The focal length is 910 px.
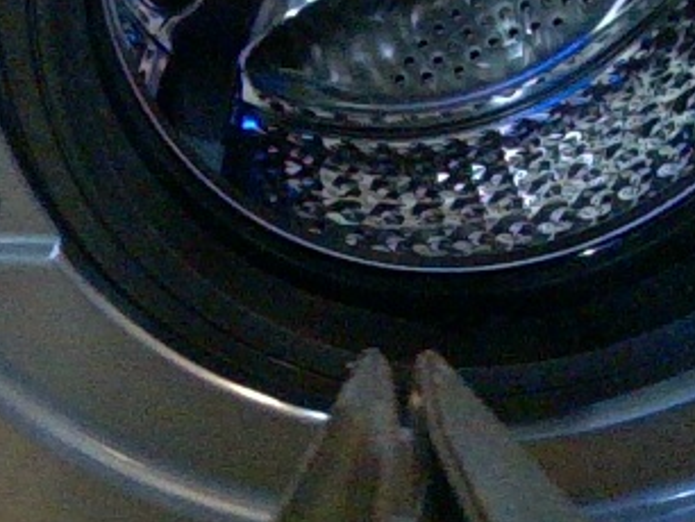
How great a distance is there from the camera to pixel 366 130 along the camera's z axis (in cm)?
77.5

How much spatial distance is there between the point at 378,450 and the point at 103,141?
0.270 metres

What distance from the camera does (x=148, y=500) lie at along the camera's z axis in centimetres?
39.5

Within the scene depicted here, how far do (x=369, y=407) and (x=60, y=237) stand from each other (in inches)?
10.56

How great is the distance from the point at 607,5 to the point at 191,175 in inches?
19.39

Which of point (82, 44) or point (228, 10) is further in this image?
point (228, 10)

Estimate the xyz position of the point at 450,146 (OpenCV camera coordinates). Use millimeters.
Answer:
(87, -97, 770)

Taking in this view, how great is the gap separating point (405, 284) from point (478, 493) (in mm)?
362

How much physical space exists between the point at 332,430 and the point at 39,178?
0.854 ft

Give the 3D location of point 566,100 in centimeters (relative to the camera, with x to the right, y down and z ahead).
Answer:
(18.2, -13.4, 75.8)

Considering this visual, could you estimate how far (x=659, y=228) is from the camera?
1.396ft

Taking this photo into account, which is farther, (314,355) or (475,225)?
(475,225)

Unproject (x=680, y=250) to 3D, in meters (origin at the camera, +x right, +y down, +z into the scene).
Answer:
(0.148, -0.005, 0.412)

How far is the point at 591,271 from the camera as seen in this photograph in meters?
0.432

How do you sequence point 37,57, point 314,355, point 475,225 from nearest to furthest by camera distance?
point 37,57 < point 314,355 < point 475,225

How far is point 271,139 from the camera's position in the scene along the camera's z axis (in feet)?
2.496

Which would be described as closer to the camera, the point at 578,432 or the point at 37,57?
the point at 37,57

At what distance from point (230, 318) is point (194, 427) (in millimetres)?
53

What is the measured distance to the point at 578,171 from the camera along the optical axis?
707 millimetres

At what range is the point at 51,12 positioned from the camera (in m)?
0.281

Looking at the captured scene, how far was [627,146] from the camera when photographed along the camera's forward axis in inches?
27.37

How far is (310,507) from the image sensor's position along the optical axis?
2.86 inches

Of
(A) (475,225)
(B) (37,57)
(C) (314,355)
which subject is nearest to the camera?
(B) (37,57)
